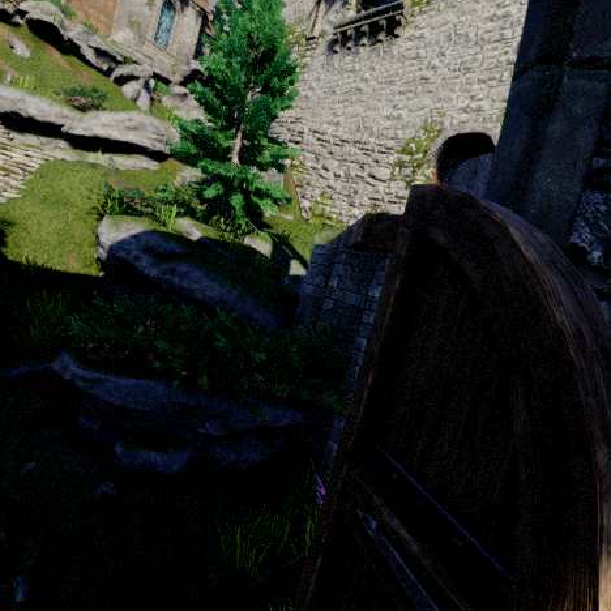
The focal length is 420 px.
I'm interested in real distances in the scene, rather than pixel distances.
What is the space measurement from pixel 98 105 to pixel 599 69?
18.5 metres

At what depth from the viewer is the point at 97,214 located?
442 inches

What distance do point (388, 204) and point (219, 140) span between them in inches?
324

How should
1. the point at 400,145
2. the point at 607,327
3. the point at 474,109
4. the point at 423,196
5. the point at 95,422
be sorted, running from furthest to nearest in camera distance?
1. the point at 400,145
2. the point at 474,109
3. the point at 95,422
4. the point at 423,196
5. the point at 607,327

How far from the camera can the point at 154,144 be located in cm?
1648

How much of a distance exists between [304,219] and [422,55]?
852 cm

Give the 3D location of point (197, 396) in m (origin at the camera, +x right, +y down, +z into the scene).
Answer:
(-1.46, 1.22, 5.55)

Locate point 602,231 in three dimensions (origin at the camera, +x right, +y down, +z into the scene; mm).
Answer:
(1440, -357, 2088)

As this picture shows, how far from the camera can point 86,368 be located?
213 inches

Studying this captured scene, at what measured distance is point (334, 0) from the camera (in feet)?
72.7

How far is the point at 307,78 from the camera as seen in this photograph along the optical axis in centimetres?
2273

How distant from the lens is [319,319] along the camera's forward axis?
713 cm

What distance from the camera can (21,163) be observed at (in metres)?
12.3

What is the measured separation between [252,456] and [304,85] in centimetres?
2214

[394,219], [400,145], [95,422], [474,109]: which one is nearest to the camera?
[394,219]

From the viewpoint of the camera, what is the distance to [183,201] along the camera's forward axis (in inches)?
461

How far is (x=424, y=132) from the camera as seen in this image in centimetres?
1751

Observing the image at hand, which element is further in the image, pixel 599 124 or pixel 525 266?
pixel 599 124

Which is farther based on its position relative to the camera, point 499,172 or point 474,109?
point 474,109

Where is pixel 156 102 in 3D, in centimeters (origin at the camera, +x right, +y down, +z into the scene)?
(-1102, -1485, 3024)

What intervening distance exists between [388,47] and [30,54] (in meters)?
18.5

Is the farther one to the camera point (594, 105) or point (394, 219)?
point (394, 219)

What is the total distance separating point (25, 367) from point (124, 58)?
111ft
